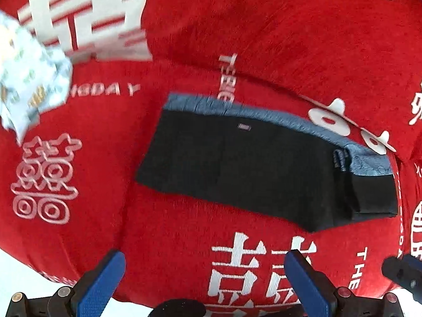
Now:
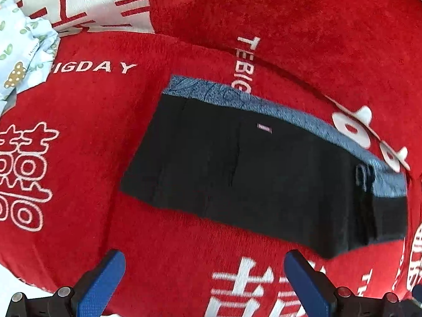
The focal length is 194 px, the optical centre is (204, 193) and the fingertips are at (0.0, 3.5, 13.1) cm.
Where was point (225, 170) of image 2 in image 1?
[215, 163]
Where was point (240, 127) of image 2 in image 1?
[225, 129]
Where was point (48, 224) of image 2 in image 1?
[74, 216]
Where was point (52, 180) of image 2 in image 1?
[77, 180]
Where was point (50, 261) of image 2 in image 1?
[74, 249]
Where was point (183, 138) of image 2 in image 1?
[181, 140]
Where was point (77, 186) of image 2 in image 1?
[98, 183]
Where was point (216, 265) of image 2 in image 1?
[214, 240]
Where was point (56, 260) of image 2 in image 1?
[80, 248]
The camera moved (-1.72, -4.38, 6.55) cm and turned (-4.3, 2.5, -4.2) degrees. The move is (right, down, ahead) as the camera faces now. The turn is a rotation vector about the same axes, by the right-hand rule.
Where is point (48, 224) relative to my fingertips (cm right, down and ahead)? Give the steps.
In image 1: (74, 216)
Lens distortion: too large to triangulate
Estimated depth ≈ 21.9 cm
Right of the camera ≈ -23.4 cm
Down from the camera ≈ 4.6 cm
From the fingertips = (right, down, depth) − fingertips = (-23.4, 4.6, 21.9) − (0.0, 3.5, 13.1) = (-23.4, 1.1, 8.8) cm
If I closed now, would that point be between the fingertips? no
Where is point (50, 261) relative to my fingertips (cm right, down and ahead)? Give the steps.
In image 1: (74, 249)
Lens distortion: too large to triangulate
Estimated depth ≈ 21.9 cm
Right of the camera ≈ -24.2 cm
Down from the camera ≈ 10.6 cm
From the fingertips = (right, down, depth) − fingertips = (-24.2, 10.6, 21.9) − (0.0, 3.5, 13.1) = (-24.2, 7.1, 8.8) cm
If I closed now, would that point be between the fingertips? no
